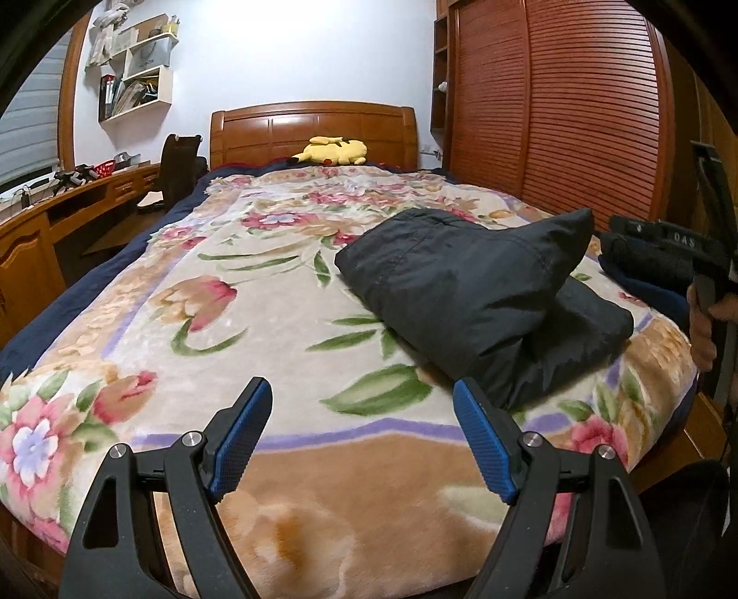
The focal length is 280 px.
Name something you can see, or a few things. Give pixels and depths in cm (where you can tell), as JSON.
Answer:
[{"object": "floral blanket", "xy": [221, 286], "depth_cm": 38.4}, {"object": "black padded garment", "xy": [461, 286], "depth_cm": 22.1}, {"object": "wooden headboard", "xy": [313, 126], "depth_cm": 152.1}, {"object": "yellow plush toy", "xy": [334, 151], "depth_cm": 147.1}, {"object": "desk", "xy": [55, 216]}]

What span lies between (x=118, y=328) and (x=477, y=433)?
422 mm

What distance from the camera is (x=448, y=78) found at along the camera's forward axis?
4.087ft

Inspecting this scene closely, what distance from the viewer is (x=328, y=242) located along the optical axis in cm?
55.0

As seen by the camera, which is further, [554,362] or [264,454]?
[554,362]

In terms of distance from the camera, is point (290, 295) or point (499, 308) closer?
point (499, 308)

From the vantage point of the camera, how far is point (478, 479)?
0.497ft

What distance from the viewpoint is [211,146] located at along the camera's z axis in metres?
1.409

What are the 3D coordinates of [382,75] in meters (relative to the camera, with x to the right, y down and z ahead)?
(0.137, -1.605, 1.462)

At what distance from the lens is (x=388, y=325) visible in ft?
1.055

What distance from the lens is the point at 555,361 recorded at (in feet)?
0.695

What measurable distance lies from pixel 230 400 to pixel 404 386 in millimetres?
150

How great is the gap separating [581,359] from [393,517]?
22.4 centimetres

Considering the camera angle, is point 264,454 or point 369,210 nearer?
point 264,454

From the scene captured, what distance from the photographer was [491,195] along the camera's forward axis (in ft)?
2.846

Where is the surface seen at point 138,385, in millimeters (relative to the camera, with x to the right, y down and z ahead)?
(-218, 74, 206)

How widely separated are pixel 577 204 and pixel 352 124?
56.43 inches

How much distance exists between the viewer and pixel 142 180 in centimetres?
119.1
